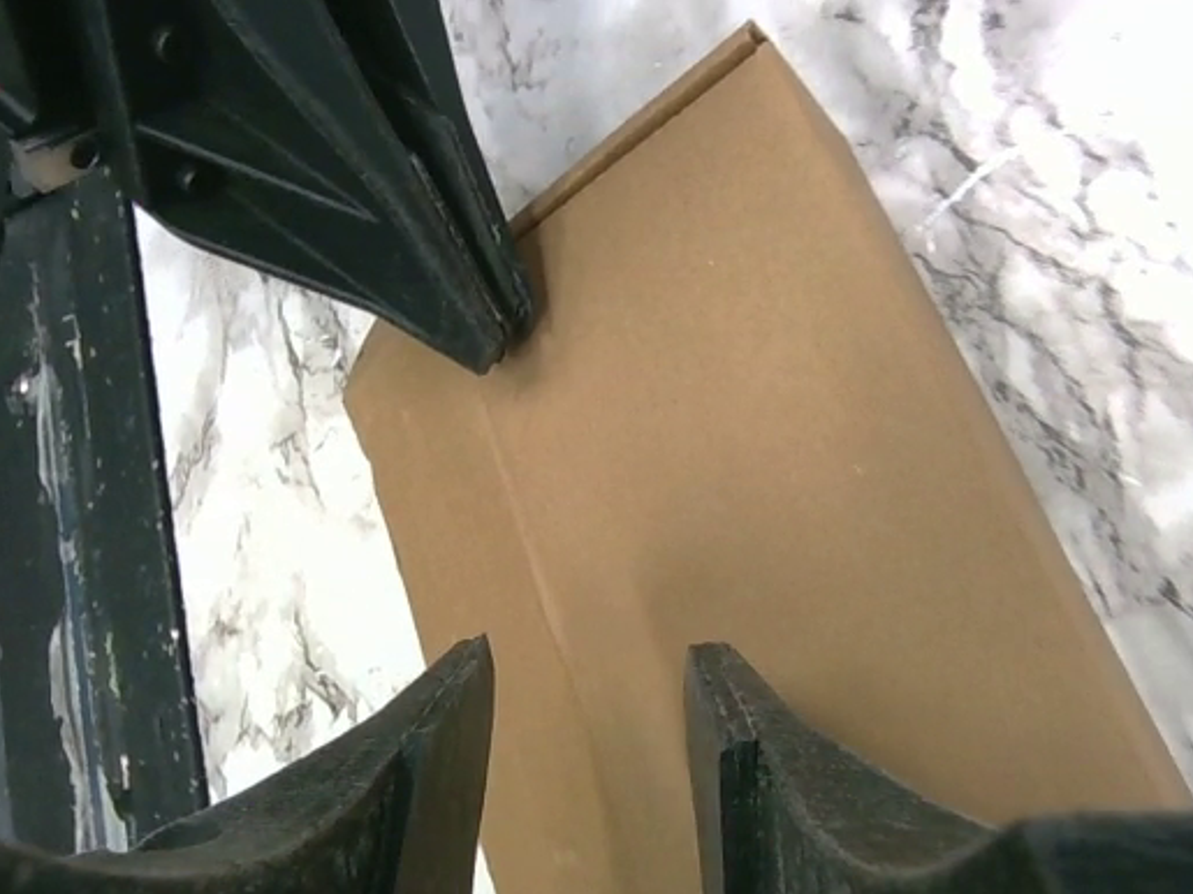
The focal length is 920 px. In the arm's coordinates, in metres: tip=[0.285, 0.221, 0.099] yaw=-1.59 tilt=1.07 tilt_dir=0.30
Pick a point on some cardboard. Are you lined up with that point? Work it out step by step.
Cardboard: at (742, 443)
Spot straight below the gripper: (681, 655)
Gap right in the picture ≈ 0.014 m
Gap up in the picture ≈ 0.041 m
Picture right, in the arm's axes = (cos(yaw), sin(yaw)) = (cos(-1.59), sin(-1.59)) = (-0.019, -1.000)
Picture up, in the arm's axes = (-sin(yaw), cos(yaw)) = (1.000, -0.019)
Move = gap right × picture right + gap up × picture up = 0.014 × (-0.019, -1.000) + 0.041 × (1.000, -0.019) = (0.041, -0.015) m
Goal = tip + move = (0.285, 0.221) + (0.041, -0.015) = (0.326, 0.206) m
Distance to move = √(0.041² + (-0.015)²) = 0.044 m
Lined up (within 0.02 m)? 0.044 ≥ 0.02, so no
